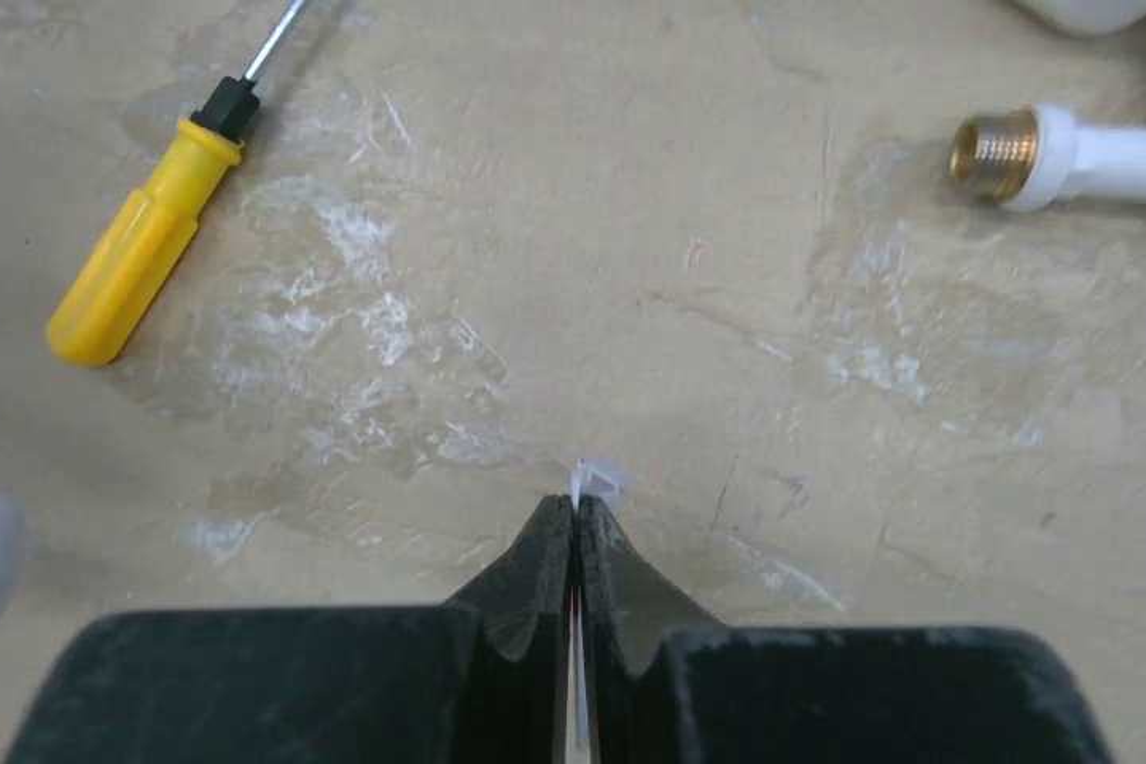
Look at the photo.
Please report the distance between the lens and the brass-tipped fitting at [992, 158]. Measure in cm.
17.9 centimetres

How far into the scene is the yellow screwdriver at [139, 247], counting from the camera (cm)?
20.2 centimetres

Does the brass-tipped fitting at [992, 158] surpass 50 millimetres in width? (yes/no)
no

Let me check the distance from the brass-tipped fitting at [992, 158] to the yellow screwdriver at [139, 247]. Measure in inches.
9.4 inches

